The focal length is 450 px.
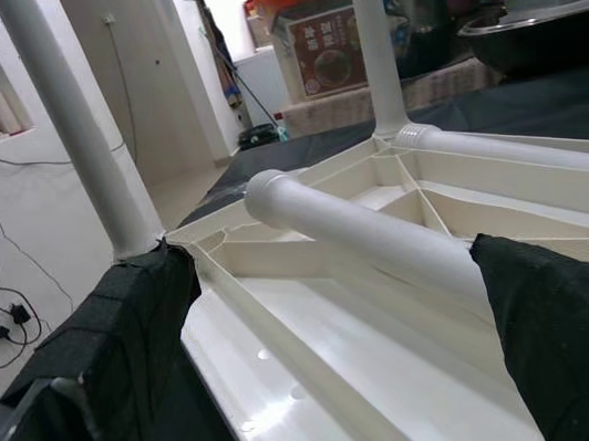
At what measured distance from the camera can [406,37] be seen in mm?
1032

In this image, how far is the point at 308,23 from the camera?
3.511 feet

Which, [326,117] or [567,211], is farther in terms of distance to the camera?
[326,117]

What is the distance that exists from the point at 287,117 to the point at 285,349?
3.048ft

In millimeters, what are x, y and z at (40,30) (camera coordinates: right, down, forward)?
(-181, -136, 324)

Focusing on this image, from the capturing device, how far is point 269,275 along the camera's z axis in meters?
0.363

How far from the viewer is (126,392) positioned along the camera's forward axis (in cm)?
7.1

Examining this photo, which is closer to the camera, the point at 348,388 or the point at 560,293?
the point at 560,293

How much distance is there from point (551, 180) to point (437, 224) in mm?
96

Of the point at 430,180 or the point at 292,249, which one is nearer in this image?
the point at 292,249

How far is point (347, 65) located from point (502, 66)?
39.7cm

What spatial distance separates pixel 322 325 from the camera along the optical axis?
28.9 centimetres

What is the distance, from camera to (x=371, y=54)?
515 mm

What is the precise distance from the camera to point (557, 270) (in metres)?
0.075

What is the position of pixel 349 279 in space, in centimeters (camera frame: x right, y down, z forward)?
(3.9, 4.2, 32.1)

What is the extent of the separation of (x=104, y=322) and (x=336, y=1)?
111.1cm

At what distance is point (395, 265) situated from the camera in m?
0.253

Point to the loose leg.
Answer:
(359, 231)
